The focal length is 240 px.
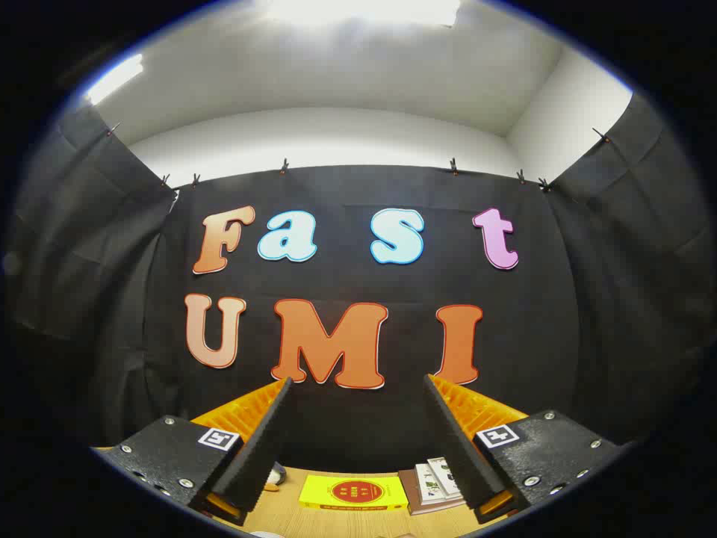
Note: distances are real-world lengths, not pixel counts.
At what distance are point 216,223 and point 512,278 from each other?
4.319ft

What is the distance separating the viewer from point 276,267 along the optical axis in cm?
88.3

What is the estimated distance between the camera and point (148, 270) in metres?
0.90

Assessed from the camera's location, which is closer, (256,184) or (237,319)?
(237,319)

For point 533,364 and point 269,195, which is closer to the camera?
point 533,364

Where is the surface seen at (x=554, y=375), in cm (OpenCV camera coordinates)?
(73.6, 44.4, 60.7)

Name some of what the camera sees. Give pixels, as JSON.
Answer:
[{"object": "wooden table", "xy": [351, 523]}, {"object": "flat yellow box", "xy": [353, 493]}]

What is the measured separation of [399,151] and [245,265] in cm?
163.3

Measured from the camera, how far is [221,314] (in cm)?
81.6

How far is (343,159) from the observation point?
5.738ft

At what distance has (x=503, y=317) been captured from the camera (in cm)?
73.0

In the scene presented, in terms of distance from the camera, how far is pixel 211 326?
31.50 inches

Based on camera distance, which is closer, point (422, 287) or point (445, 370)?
point (445, 370)

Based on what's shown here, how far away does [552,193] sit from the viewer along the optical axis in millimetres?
971

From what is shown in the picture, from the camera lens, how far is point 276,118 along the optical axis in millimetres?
1950

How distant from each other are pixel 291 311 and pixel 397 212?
0.59 metres

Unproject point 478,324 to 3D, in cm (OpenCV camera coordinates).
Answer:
(40.0, 20.9, 72.8)

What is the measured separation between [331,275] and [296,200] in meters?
0.46
